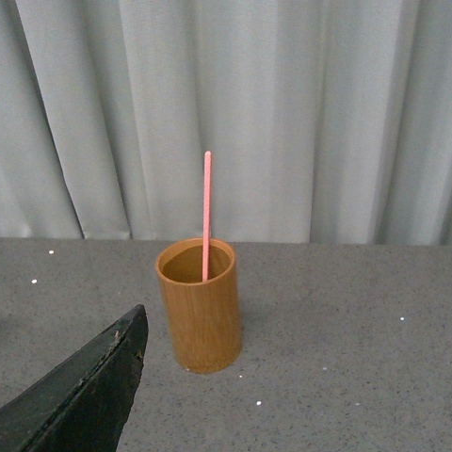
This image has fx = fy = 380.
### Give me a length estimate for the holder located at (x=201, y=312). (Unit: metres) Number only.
0.150

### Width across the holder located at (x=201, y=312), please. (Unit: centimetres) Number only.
7.3

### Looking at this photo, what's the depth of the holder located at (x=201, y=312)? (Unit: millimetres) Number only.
369

